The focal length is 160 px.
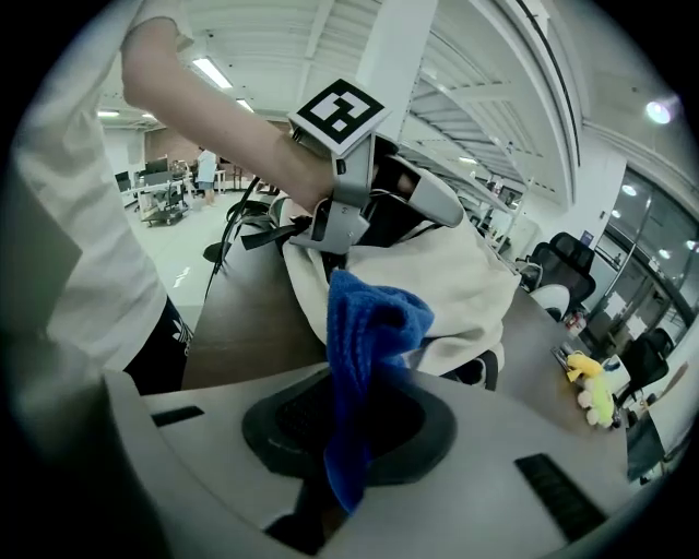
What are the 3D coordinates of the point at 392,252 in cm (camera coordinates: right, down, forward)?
(4.5, -3.3, 18.9)

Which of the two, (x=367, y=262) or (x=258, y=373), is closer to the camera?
(x=258, y=373)

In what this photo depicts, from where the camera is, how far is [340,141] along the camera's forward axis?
99 millimetres

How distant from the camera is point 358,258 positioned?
0.183 m

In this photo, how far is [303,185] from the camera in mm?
133

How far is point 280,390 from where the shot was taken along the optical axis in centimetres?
6.4

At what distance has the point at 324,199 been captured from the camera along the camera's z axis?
0.139m

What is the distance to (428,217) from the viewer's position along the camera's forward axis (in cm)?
15.1

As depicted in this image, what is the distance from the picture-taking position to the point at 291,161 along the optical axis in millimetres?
118

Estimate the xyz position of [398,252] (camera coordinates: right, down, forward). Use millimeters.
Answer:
(51, -33, 189)

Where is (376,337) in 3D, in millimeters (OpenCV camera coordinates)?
(12, 31, 86)

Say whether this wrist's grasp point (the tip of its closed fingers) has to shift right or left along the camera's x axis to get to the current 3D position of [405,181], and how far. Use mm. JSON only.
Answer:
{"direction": "right", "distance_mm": 53}

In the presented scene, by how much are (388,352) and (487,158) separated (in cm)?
232.3

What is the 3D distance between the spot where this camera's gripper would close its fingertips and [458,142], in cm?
217.7

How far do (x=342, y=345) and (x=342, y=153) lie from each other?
12.9cm

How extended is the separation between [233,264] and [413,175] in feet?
0.768

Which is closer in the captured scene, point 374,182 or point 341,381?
point 341,381

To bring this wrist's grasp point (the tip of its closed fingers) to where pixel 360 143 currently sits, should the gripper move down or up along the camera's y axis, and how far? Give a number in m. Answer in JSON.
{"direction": "up", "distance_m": 0.156}

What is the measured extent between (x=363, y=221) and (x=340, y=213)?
23mm

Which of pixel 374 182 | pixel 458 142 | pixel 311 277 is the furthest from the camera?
pixel 458 142

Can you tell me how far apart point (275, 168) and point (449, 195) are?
164mm

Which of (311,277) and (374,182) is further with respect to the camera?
(311,277)

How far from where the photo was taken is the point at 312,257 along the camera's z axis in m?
0.174

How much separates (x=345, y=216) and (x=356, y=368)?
119mm

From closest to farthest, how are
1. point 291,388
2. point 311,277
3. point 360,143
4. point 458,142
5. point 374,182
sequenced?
point 291,388
point 360,143
point 374,182
point 311,277
point 458,142

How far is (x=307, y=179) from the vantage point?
0.130m

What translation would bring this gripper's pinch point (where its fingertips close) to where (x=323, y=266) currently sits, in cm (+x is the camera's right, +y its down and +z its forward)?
(-2.5, -6.7, 6.3)
